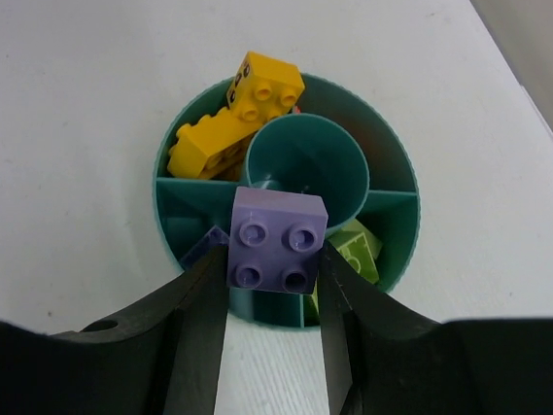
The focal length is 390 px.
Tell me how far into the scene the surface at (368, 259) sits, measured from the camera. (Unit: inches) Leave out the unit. 8.7
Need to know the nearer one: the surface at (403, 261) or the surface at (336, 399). surface at (336, 399)
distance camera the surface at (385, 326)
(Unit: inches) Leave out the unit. 2.8
